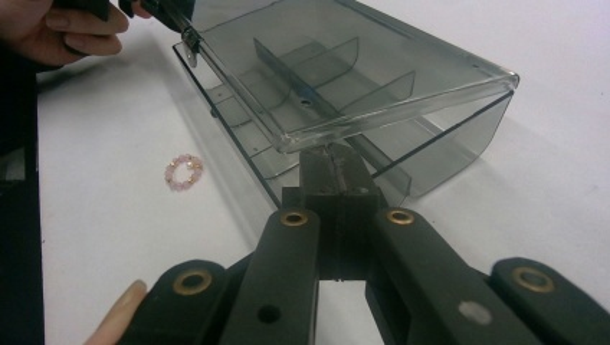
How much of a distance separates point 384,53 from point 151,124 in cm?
18.1

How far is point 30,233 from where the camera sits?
0.622 feet

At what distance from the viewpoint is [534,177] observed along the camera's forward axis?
16.6 cm

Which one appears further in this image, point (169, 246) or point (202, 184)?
point (202, 184)

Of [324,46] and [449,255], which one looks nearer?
[449,255]

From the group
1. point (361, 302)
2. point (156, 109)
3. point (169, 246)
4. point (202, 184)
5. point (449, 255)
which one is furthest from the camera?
point (156, 109)

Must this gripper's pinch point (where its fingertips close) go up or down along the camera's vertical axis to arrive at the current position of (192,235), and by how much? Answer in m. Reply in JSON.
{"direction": "down", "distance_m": 0.028}

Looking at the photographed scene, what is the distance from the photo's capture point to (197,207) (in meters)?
0.184

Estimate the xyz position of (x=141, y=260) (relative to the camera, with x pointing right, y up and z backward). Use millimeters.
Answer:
(-87, -47, -166)

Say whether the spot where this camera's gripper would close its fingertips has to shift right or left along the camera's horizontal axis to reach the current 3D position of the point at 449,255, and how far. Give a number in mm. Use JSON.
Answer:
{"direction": "right", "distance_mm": 19}

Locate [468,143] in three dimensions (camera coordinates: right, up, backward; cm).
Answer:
(8.2, 1.5, -15.6)

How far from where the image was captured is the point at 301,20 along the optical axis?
0.844 ft

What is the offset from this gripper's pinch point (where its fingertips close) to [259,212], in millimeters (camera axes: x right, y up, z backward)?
(-34, -16, -64)

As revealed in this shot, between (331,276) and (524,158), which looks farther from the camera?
(524,158)

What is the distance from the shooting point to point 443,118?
7.81 inches

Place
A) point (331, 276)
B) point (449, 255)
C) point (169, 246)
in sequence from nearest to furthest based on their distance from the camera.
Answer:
point (449, 255) < point (331, 276) < point (169, 246)

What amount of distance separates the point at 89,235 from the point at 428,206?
19.3cm

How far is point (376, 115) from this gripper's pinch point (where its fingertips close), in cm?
3.9

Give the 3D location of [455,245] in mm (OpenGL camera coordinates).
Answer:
(72, -35, -149)

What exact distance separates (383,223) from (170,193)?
159mm

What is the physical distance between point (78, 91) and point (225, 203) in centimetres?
21.7

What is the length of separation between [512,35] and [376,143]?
165mm

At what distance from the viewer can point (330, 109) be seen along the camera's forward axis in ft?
0.702

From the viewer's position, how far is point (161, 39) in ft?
1.094

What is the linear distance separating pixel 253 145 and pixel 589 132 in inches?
7.90

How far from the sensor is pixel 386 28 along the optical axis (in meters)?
0.202

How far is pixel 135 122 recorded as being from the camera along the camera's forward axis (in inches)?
9.69
